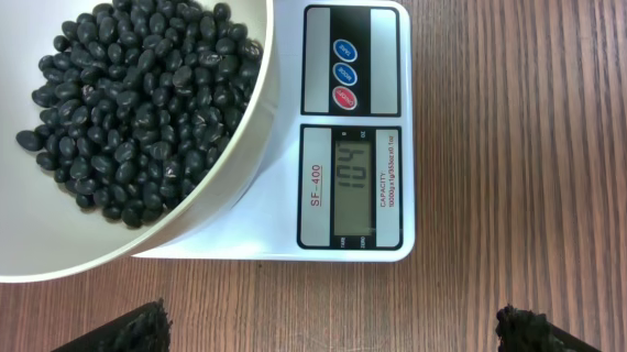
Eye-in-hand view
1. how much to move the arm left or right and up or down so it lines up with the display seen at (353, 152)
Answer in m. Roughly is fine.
Right 0.01 meters, up 0.01 meters
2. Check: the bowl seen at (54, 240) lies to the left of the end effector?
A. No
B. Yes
B
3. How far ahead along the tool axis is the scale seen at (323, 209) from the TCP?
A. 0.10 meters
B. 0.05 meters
A
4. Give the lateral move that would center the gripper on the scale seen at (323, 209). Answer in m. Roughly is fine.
Left 0.01 meters
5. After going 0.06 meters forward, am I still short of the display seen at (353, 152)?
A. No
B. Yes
B
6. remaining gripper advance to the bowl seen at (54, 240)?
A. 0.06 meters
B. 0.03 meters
A
